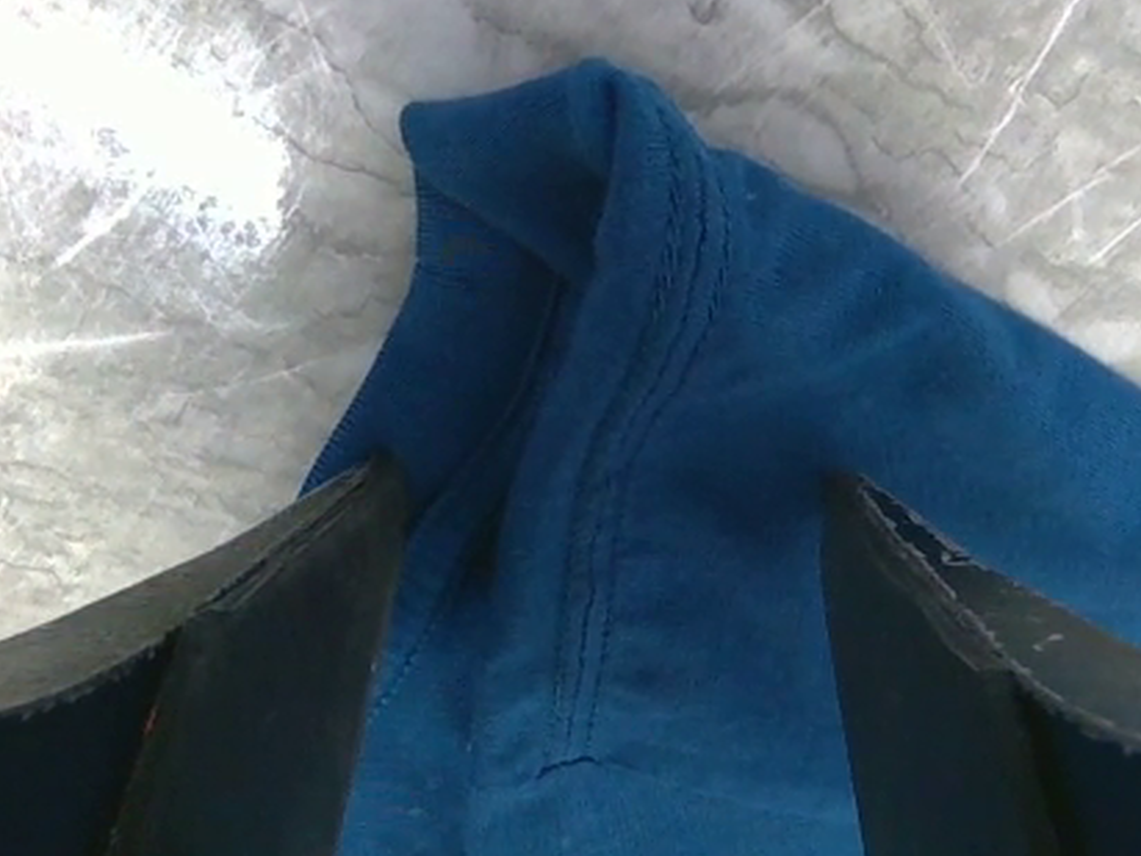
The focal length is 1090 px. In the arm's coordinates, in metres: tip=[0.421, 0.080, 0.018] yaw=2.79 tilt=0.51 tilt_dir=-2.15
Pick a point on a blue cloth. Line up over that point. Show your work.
Blue cloth: at (643, 342)
Spot straight below the gripper: (606, 490)
Gap right in the image ≈ 0.004 m
Gap up in the image ≈ 0.023 m
Image right, in the arm's axes = (cos(yaw), sin(yaw)) = (cos(2.79), sin(2.79)) = (-0.939, 0.344)
Image up, in the arm's axes = (-sin(yaw), cos(yaw)) = (-0.344, -0.939)
Move = gap right × image right + gap up × image up = 0.004 × (-0.939, 0.344) + 0.023 × (-0.344, -0.939) = (-0.012, -0.020) m
Target = tip + move = (0.421, 0.080) + (-0.012, -0.020) = (0.409, 0.060) m
Distance to move = √((-0.012)² + (-0.020)²) = 0.023 m
Lined up before moving (within 0.02 m)? 0.023 ≥ 0.02, so no
